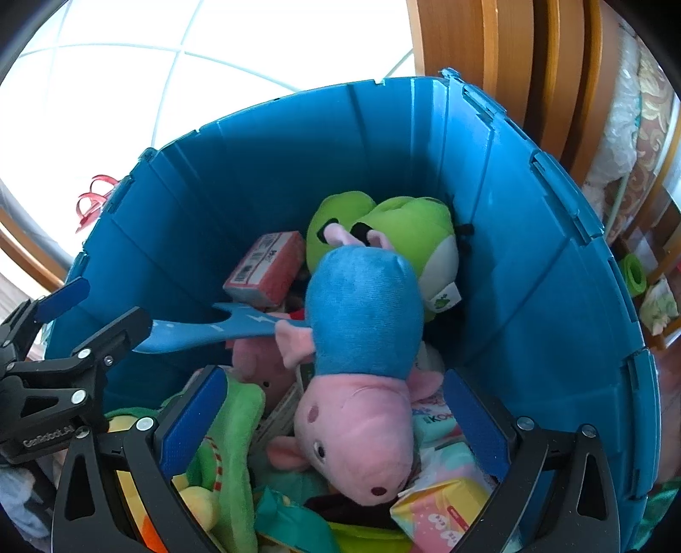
In camera coordinates, pixel (372, 182) has a depth of 31.7 centimetres.
The camera depth at pixel (401, 301) is 14.9 centimetres.
The z-distance from the camera to pixel (342, 192) is 33.1 centimetres.
